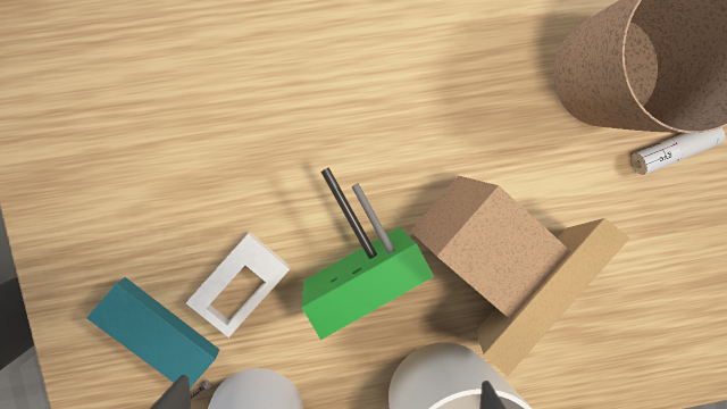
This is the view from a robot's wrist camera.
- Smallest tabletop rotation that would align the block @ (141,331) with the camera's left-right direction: 41 deg
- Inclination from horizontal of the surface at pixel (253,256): 0 deg
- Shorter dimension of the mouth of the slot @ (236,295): 2.0 centimeters
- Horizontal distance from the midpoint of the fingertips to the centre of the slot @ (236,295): 7.2 centimeters
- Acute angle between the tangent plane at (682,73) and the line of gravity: 5 deg
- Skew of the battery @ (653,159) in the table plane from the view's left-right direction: 21 deg
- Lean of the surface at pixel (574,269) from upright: 70 deg
